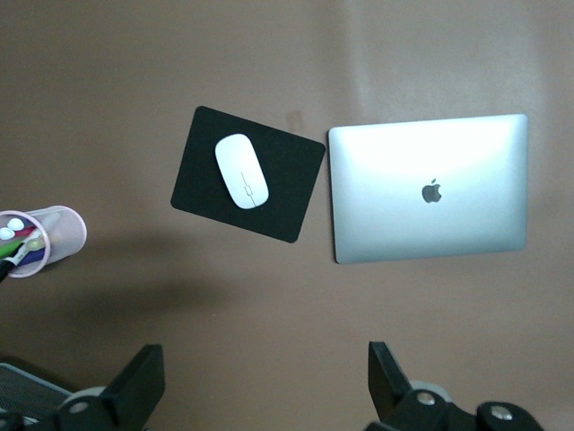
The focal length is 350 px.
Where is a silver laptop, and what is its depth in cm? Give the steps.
Location: (423, 189)
Edge pixels: (332, 195), (526, 182)
Size in pixels = √((526 − 332)² + (195 − 182)²) = 194 px
Physical size ≈ 30.3 cm
Depth = focal length × physical size / size in pixels = 350 × 30.3 / 194 = 54.7 cm
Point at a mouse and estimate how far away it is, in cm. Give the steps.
Location: (238, 162)
Edge pixels: (227, 137), (255, 207)
Size in pixels = √((255 − 227)² + (207 − 137)²) = 75 px
Physical size ≈ 11.1 cm
Depth = focal length × physical size / size in pixels = 350 × 11.1 / 75 = 51.8 cm
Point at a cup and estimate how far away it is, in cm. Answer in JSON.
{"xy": [60, 224], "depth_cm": 49.9}
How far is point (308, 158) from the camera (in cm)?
53.2
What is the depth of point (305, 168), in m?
0.535
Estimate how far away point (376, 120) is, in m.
0.526
